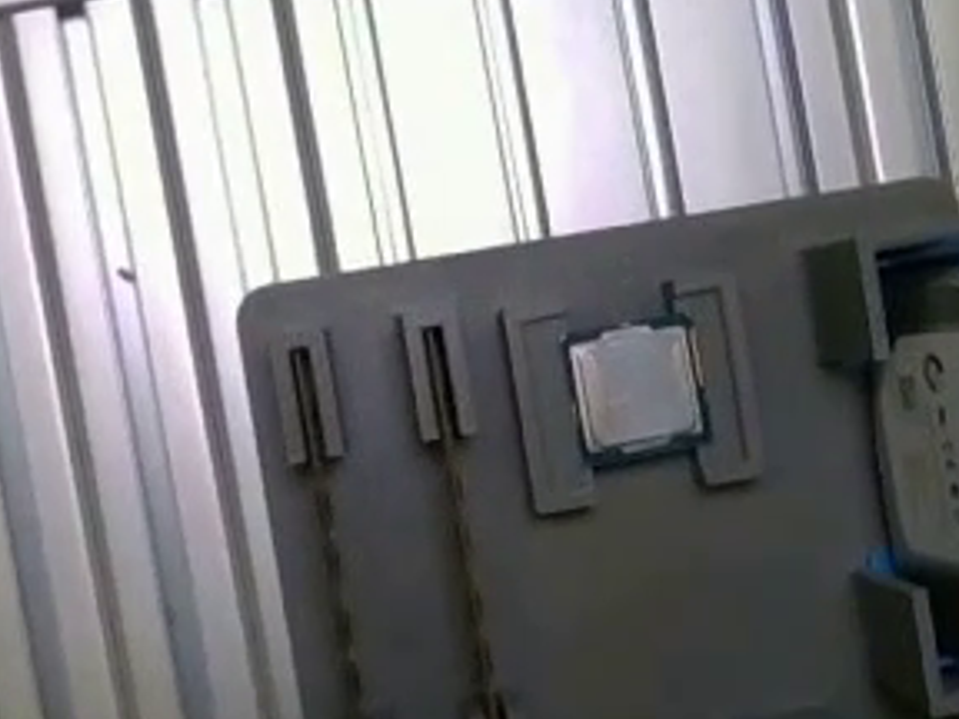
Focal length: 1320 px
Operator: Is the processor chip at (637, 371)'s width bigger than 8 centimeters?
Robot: nope
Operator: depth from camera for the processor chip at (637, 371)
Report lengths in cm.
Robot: 36.0
